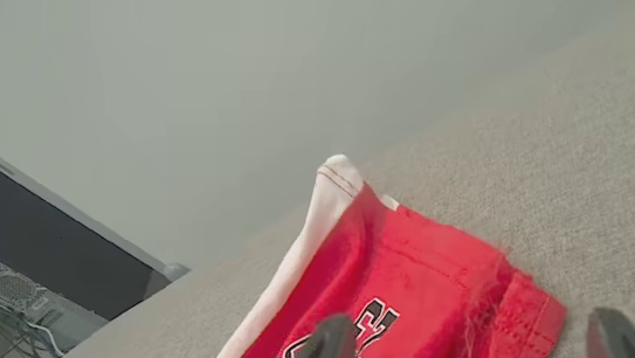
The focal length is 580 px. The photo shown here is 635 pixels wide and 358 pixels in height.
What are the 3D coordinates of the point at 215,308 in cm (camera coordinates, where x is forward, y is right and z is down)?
(38.1, -6.3, 8.2)

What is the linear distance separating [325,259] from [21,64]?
615 millimetres

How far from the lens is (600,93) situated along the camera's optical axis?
24.1 cm

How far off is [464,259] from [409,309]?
2.8 centimetres

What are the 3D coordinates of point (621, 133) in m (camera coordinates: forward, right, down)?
(0.209, 0.116, -0.019)

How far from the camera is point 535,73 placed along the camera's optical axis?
308mm

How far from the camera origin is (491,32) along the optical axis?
595mm

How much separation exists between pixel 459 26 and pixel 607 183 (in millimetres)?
435

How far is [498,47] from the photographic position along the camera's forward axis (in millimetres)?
602

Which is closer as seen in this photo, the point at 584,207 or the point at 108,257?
the point at 584,207

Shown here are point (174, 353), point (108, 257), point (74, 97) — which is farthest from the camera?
point (108, 257)

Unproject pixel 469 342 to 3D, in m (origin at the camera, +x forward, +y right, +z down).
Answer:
(0.170, 0.046, 0.050)

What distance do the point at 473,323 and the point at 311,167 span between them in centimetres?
59.7

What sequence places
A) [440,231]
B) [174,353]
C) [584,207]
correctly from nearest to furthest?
[584,207] < [440,231] < [174,353]

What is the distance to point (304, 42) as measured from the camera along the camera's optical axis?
0.658 m

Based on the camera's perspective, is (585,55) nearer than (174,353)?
Yes

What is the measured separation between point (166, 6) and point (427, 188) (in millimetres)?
463

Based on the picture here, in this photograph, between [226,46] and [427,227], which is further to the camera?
[226,46]

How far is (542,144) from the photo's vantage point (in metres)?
0.244

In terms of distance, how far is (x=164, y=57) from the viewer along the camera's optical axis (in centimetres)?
71.3

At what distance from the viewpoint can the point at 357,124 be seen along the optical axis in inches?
27.89

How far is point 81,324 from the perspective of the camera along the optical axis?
1.454m

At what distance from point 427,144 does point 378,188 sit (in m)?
0.038
